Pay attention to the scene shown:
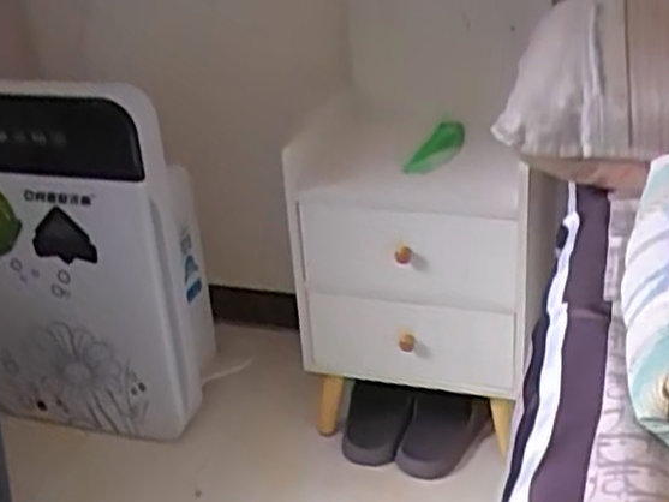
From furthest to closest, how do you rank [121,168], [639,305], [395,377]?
[395,377]
[121,168]
[639,305]

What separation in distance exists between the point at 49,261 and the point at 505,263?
614mm

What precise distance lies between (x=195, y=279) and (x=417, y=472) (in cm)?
43.2

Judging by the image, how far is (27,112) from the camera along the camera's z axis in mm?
1212

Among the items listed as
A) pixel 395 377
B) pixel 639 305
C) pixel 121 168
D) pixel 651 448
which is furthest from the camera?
pixel 395 377

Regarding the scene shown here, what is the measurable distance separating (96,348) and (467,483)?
569mm

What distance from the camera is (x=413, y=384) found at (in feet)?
4.397

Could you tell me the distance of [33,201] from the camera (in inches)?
49.05

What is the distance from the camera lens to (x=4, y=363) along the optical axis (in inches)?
55.96

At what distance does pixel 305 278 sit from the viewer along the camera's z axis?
51.53 inches

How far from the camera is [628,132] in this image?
996 millimetres

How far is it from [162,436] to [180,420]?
0.051 m

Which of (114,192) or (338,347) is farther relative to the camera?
(338,347)

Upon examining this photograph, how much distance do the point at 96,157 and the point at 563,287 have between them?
2.042 feet

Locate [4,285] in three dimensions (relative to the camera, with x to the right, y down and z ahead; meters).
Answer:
(-0.472, 0.049, 1.350)

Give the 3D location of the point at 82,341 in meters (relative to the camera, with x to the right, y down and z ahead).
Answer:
(-0.364, 0.131, 1.368)

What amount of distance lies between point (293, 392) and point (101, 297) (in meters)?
0.359

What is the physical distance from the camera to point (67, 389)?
142.8cm

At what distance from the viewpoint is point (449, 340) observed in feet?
4.193

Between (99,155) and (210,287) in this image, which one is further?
(210,287)

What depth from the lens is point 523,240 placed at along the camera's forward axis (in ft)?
3.875

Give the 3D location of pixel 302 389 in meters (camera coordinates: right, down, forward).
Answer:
(-0.051, 0.218, 1.501)

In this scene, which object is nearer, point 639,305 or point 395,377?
point 639,305
